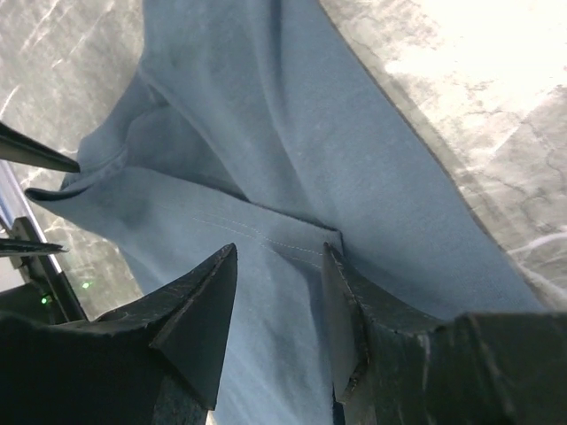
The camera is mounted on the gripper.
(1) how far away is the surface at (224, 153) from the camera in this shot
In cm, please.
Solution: 18 centimetres.
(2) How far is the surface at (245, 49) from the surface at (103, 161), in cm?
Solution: 15 centimetres.
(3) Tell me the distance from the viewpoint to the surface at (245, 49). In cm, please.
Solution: 16 centimetres.
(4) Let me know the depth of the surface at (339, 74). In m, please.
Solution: 0.14 metres.
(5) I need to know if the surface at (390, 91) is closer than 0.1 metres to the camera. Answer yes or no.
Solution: No.
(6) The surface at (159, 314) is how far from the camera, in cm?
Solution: 8 centimetres.
